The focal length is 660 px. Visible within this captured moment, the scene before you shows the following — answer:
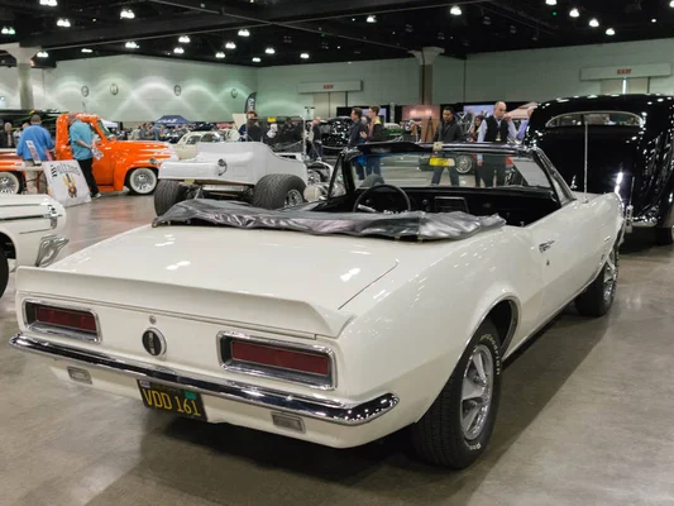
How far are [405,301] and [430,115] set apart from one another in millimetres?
27737

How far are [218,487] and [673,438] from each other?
2064mm

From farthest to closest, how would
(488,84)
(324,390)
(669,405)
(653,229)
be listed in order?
1. (488,84)
2. (653,229)
3. (669,405)
4. (324,390)

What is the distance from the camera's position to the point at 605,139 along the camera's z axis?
310 inches

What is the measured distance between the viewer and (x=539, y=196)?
4217 millimetres

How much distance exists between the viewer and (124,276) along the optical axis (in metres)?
2.48

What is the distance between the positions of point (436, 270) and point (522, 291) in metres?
0.78

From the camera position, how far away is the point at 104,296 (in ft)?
8.11

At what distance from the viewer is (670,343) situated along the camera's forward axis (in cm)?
439

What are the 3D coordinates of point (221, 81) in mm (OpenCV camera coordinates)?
(-6832, -10172, 39030)

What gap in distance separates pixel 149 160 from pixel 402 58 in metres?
24.9

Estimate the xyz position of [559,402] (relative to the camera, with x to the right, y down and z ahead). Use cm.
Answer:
(116, 78, 344)

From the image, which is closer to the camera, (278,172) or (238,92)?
(278,172)

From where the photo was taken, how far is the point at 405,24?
84.5ft

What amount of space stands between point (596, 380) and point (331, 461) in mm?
1758

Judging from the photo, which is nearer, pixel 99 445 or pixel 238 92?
pixel 99 445

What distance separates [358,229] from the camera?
9.34 ft

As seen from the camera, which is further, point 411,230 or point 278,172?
point 278,172

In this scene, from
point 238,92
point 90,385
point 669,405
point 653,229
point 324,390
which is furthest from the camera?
point 238,92

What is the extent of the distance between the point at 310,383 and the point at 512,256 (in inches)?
49.7

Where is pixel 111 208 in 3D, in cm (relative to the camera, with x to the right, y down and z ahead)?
(-412, -82, 1203)

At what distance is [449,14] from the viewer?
24.0 m

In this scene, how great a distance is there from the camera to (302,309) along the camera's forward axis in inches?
80.1
